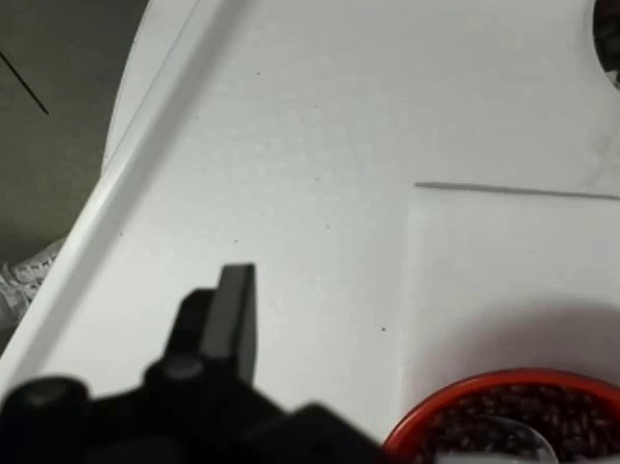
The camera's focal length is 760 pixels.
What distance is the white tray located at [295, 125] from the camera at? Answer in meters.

0.411

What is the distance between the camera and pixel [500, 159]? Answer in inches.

15.4

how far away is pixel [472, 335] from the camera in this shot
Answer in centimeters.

41.9

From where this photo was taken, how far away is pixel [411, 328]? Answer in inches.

16.8

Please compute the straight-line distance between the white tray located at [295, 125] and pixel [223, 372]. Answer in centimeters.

30.3

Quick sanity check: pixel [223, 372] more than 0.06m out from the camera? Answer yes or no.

Yes.

